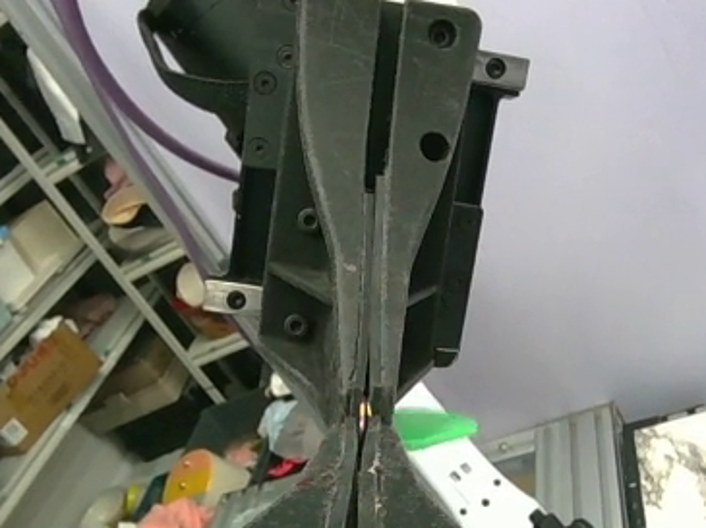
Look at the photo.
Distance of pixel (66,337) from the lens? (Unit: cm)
251.1

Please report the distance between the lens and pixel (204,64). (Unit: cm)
29.3

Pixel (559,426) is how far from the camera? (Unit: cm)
85.6

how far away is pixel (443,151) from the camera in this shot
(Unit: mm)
201

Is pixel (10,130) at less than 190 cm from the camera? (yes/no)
No

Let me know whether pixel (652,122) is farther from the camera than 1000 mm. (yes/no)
No

